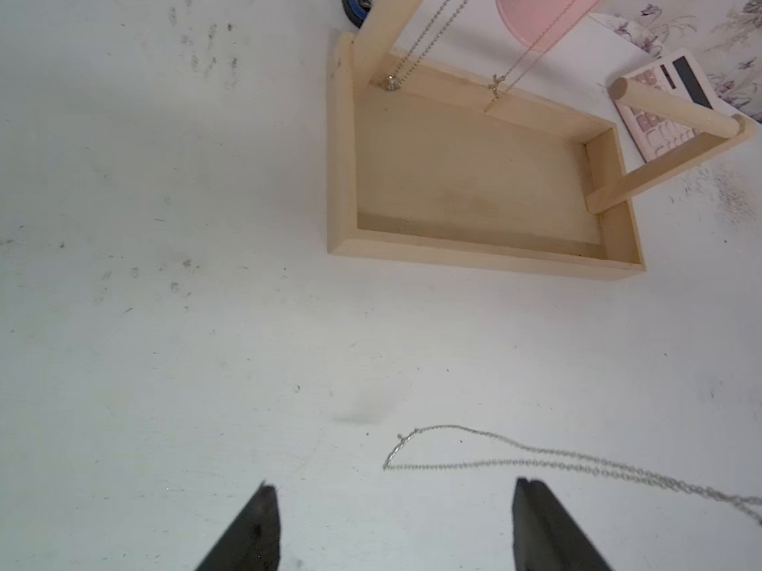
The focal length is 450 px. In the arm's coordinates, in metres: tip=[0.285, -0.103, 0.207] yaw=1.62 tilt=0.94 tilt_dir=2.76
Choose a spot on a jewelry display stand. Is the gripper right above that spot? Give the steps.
Jewelry display stand: pixel (481, 258)
Spot straight below the gripper: (236, 457)
Error right in the image ≈ 0.163 m
Error up in the image ≈ 0.129 m
Image right, in the arm's axes = (cos(yaw), sin(yaw)) = (cos(1.62), sin(1.62)) = (-0.049, 0.999)
Image up, in the arm's axes = (-sin(yaw), cos(yaw)) = (-0.999, -0.049)
Move = error right * image right + error up * image up = 0.163 * (-0.049, 0.999) + 0.129 * (-0.999, -0.049) = (-0.137, 0.157) m
New position = tip + move = (0.285, -0.103) + (-0.137, 0.157) = (0.148, 0.054) m
Distance to move = sqrt((-0.137)^2 + 0.157^2) = 0.208 m
Lined up (within 0.02 m)? 0.208 >= 0.02, so no
